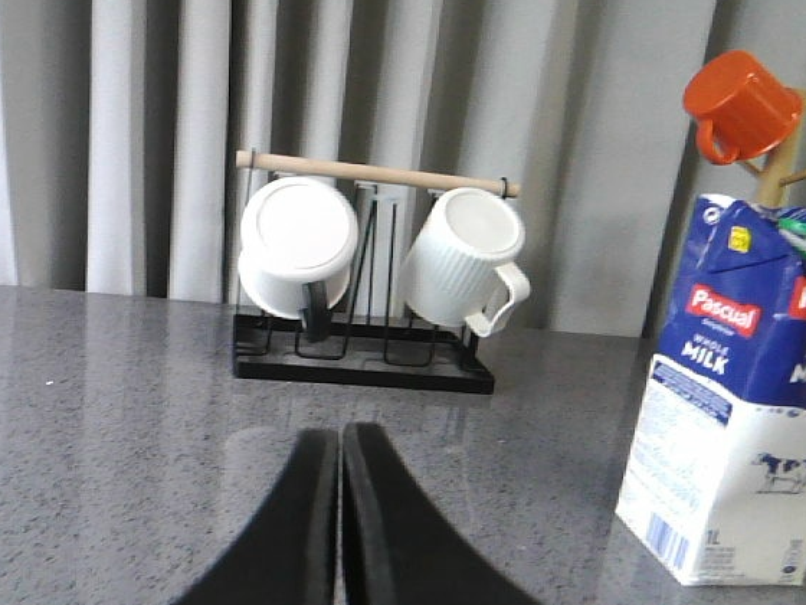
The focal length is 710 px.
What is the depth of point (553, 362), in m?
0.713
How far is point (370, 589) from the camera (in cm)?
7.1
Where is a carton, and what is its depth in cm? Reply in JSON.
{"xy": [717, 493], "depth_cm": 36.1}
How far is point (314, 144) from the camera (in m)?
0.729
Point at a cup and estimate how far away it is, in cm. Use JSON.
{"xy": [458, 265], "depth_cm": 54.8}
